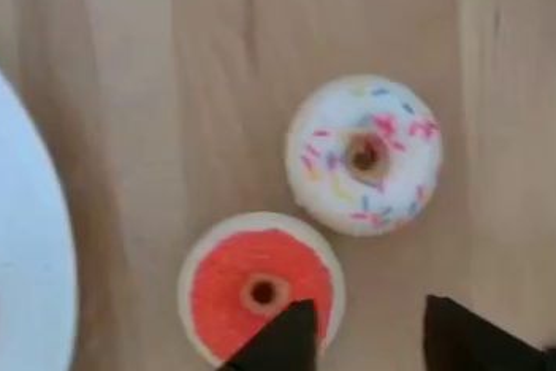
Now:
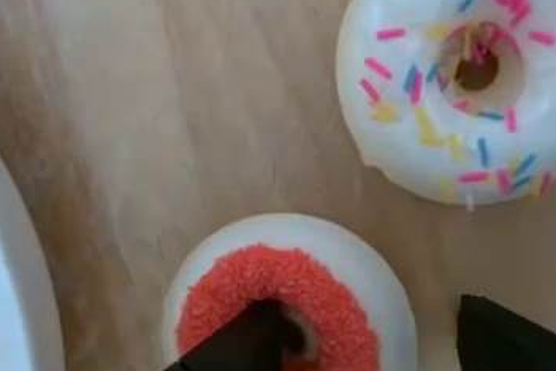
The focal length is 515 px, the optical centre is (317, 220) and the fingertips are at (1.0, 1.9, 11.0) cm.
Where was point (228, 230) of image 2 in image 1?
[225, 224]
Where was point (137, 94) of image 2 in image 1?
[153, 142]
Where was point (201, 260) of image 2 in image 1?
[205, 244]
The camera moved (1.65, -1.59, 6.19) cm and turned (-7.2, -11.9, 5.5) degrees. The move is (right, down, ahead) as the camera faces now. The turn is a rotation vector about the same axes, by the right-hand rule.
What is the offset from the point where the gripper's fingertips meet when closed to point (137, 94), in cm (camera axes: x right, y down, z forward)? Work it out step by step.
Match in image 1: (153, 142)
Lens distortion: small
With the camera's turn undone = (153, 142) rotated by (7.2, 11.9, -5.5) degrees = (253, 90)
Parallax in x = 253 - 137 = 116 px
Pixels from centre = 253 - 317 = -64 px
Depth = (focal length * move right - pixels from centre * move ahead) / parallax = (515 * 1.65 - (-64) * 6.19) / 116 = (849.75 - (-396.16)) / 116 = 1245.91 / 116 = 10.7 cm
Right of the camera = (x - centre x) * depth / focal length = (137 - 317) * 10.7 / 515 = -3.7 cm
Down from the camera = (y - centre y) * depth / focal length = (94 - 220) * 10.7 / 515 = -2.6 cm
From the fingertips = (right, down, depth) - fingertips = (-3.7, -2.6, 10.7) - (1.0, 1.9, 11.0) = (-4.7, -4.5, -0.3) cm
Would the fingertips close on that exact spot? no
